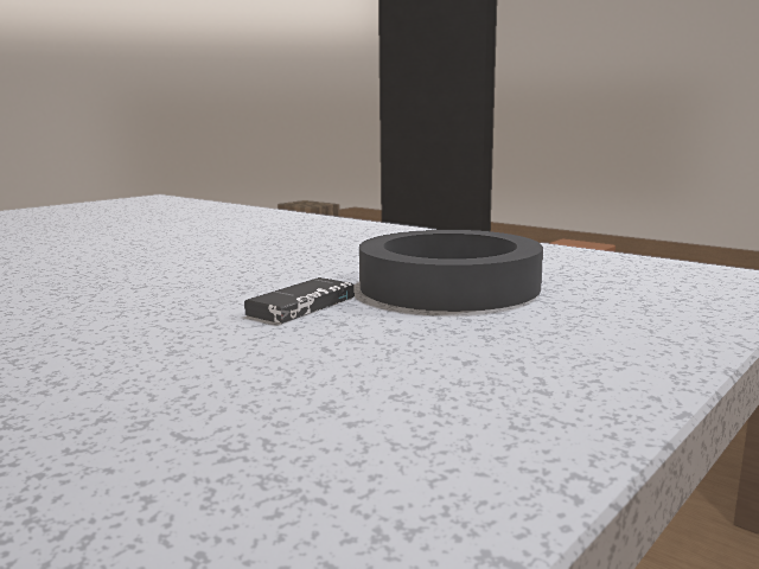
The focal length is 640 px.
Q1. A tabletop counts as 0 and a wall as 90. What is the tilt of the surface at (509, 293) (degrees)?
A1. 90

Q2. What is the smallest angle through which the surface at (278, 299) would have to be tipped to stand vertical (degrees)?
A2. 90

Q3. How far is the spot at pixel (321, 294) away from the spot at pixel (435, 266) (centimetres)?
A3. 6

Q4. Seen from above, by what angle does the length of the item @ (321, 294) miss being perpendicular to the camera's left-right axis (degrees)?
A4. 36

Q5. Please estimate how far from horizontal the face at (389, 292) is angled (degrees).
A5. 90

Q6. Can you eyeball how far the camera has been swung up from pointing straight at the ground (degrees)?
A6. 76

